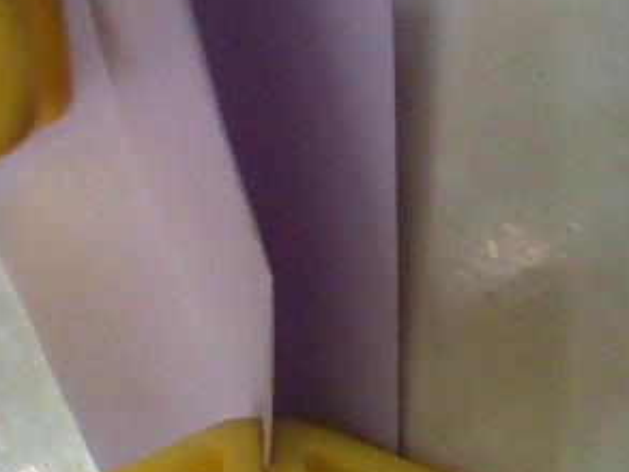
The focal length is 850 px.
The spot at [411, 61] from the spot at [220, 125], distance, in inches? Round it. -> about 1 in
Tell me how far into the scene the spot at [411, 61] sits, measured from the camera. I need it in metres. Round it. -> about 0.07 m
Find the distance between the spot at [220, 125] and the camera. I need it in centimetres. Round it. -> about 9 cm
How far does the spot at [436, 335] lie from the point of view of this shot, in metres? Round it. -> about 0.08 m
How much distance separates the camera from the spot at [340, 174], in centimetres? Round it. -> about 8 cm
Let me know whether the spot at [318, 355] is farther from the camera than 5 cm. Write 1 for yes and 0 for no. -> 1
